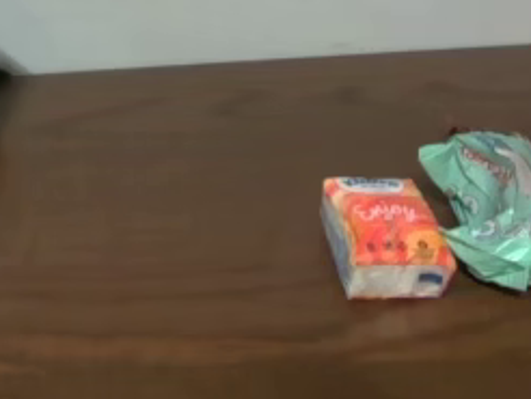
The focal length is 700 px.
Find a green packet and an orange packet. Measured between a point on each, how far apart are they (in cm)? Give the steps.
Green packet: at (512, 242), depth ≈ 33.4 cm
Orange packet: at (391, 255), depth ≈ 33.8 cm
Gap in the image plane ≈ 5.7 cm
Depth gap = 33.8 - 33.4 = 0.4 cm
Distance = sqrt(gap in the image plane^2 + depth gap^2) = sqrt(5.7^2 + 0.4^2) = 5.7 cm
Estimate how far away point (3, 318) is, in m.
0.362
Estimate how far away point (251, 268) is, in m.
0.379
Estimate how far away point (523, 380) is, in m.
0.301
